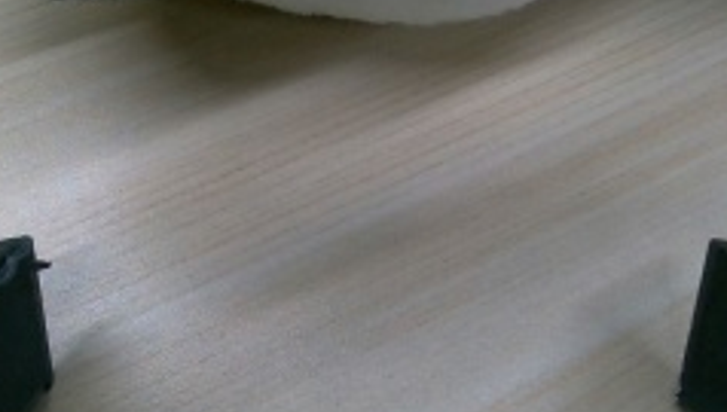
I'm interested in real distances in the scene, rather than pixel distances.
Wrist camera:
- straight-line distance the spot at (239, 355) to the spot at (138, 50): 2.5 inches
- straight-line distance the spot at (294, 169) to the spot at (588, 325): 2.1 inches
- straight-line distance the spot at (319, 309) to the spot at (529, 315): 1.3 inches
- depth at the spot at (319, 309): 4.0 inches
